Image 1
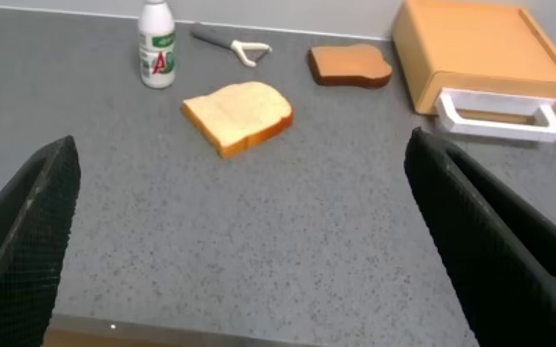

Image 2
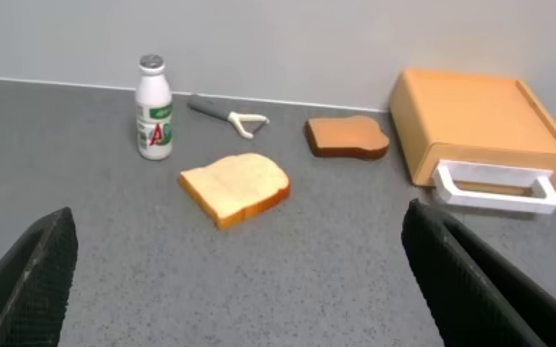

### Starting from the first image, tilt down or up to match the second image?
up

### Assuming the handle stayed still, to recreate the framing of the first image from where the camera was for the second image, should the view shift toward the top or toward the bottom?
toward the bottom

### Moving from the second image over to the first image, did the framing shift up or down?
down

